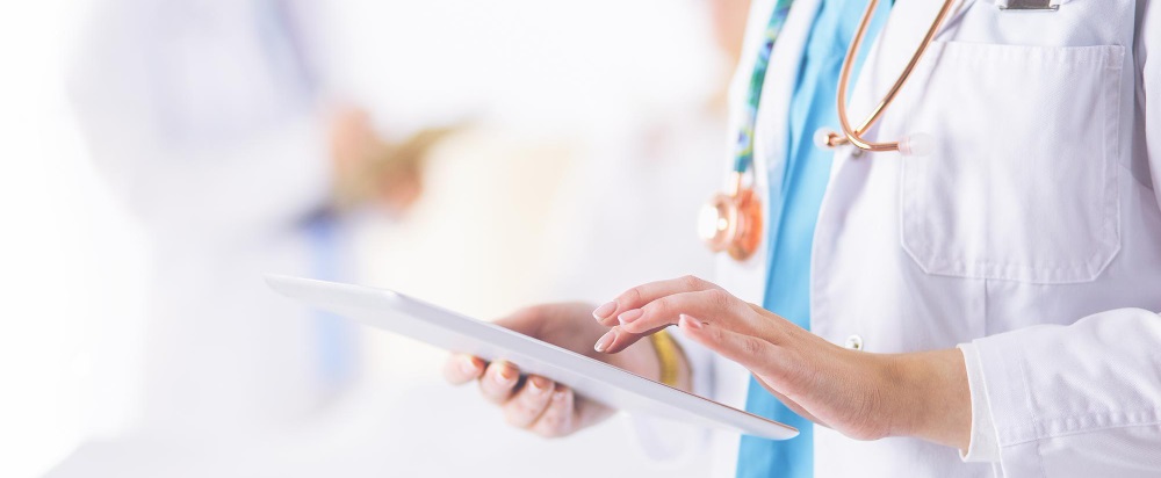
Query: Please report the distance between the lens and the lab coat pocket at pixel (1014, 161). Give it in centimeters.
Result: 61.2 cm
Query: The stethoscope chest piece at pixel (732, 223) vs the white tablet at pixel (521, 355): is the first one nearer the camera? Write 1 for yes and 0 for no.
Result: 0
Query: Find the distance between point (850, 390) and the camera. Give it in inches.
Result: 21.0 in
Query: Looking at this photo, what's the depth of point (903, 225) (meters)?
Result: 0.631 m
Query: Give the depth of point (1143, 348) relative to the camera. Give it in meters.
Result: 0.562 m
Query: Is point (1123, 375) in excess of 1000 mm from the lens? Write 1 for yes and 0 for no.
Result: 0
